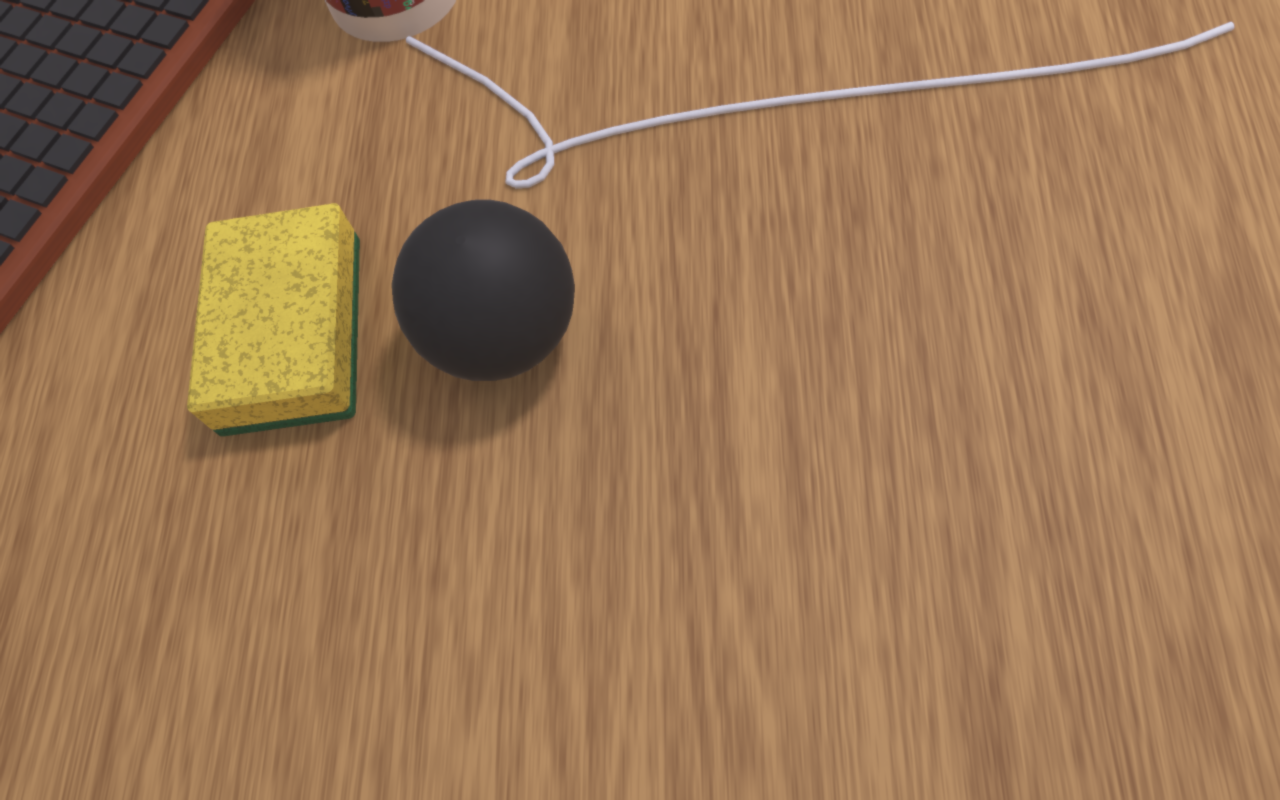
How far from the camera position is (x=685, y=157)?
1.433 ft

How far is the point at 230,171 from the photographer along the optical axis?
1.513 feet

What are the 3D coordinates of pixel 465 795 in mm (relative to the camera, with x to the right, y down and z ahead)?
(-57, 129, 335)

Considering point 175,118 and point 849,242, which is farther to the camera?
point 175,118

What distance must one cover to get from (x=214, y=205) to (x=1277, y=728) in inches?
17.74

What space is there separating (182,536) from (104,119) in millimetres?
204

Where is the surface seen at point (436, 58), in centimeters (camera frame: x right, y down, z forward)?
(-9.4, -15.8, 47.5)

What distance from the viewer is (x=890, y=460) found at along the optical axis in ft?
1.21

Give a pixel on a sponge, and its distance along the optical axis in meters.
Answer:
(276,322), 0.391 meters

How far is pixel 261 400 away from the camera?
0.38 metres

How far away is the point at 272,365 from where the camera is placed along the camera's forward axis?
1.258 feet

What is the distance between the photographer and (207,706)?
0.36 meters

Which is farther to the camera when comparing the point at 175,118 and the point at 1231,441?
the point at 175,118

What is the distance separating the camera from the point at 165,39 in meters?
0.48

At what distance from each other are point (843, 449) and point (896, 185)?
12.0 cm

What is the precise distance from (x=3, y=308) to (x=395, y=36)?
20.9 centimetres

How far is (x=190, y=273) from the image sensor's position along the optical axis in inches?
17.28

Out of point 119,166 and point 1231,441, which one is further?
point 119,166
